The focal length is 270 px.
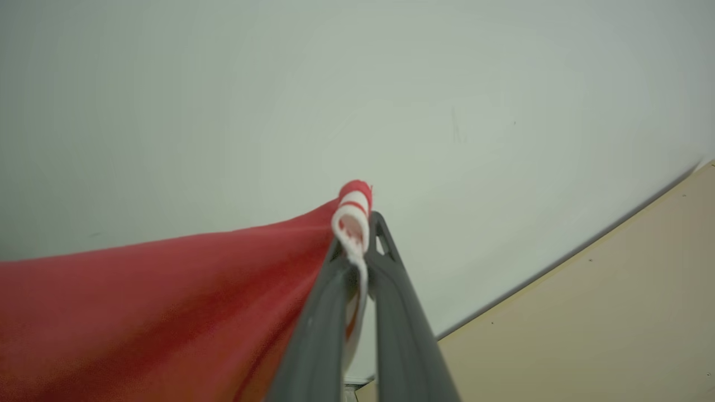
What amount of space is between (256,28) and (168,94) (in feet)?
0.40

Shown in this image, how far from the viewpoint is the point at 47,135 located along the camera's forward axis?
272 mm

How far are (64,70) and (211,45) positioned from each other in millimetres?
135

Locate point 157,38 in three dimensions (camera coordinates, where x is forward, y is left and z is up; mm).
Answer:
(260, 193, 152)

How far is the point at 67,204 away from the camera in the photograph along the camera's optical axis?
13.05 inches

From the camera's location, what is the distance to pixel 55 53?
0.23 m

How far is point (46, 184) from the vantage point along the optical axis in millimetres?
304

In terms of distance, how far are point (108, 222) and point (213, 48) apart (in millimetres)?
290

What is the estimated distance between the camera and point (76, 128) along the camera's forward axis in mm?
281

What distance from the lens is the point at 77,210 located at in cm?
34.3

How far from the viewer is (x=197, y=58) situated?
28.8 centimetres

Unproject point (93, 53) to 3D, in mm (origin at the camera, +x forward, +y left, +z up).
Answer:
(245, 246, 132)

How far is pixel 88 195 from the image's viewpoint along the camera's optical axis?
336 mm

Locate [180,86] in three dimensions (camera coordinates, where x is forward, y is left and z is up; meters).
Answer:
(0.300, 0.195, 0.119)

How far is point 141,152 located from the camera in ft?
1.09

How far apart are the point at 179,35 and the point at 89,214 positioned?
10.72 inches

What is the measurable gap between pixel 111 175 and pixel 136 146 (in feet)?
0.18
